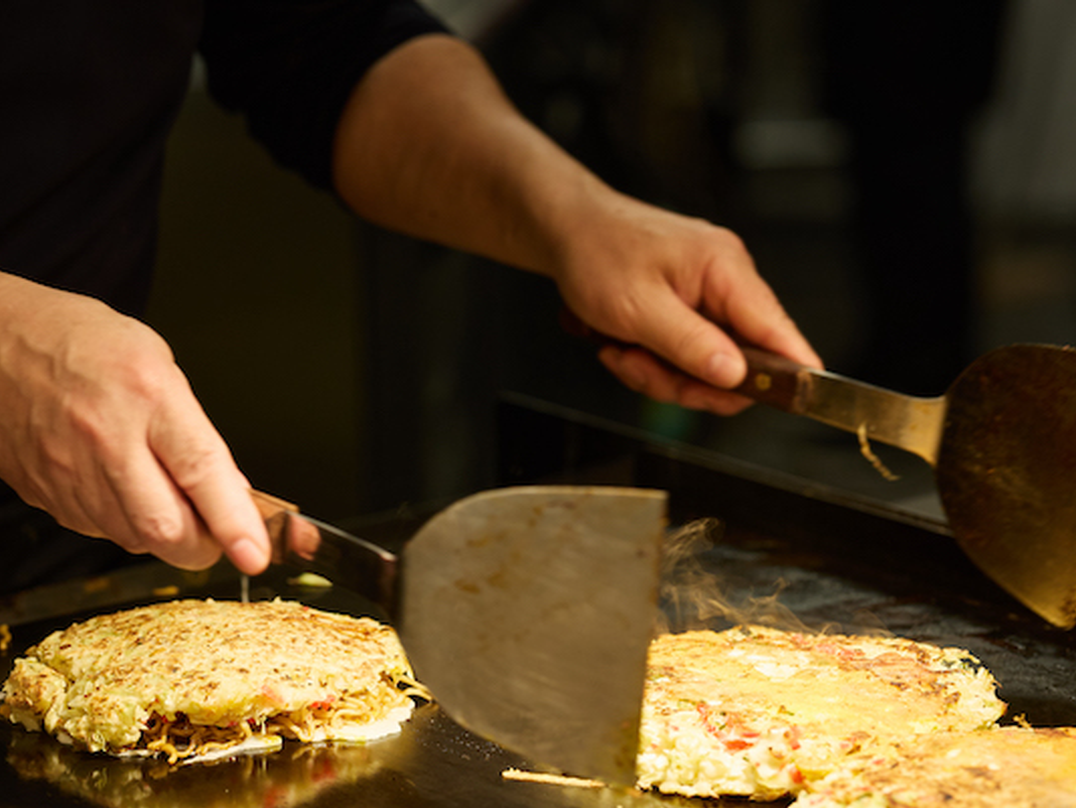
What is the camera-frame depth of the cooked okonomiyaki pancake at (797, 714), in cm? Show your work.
Opposite edges: (645, 691), (1002, 714)
Real span across the view ≈ 14.1 cm
Span in pixels = √((1002 − 645)² + (714 − 691)²) = 358 px
Focal length ≈ 2690 px
Distance from the camera = focal length × real span ÷ span in pixels = 2690 × 14.1 ÷ 358 = 105.9 cm
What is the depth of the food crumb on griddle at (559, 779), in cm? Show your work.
Opposite edges: (501, 772), (604, 784)
Real span across the view ≈ 4.0 cm
Span in pixels = √((604 − 501)² + (784 − 772)²) = 104 px
Distance from the camera = focal length × real span ÷ span in pixels = 2690 × 4.0 ÷ 104 = 103.5 cm
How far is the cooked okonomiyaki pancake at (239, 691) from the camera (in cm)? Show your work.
Opposite edges: (0, 710), (408, 662)
Real span across the view ≈ 16.6 cm
Span in pixels = √((408 − 0)² + (710 − 662)²) = 411 px
Distance from the camera = focal length × real span ÷ span in pixels = 2690 × 16.6 ÷ 411 = 108.6 cm
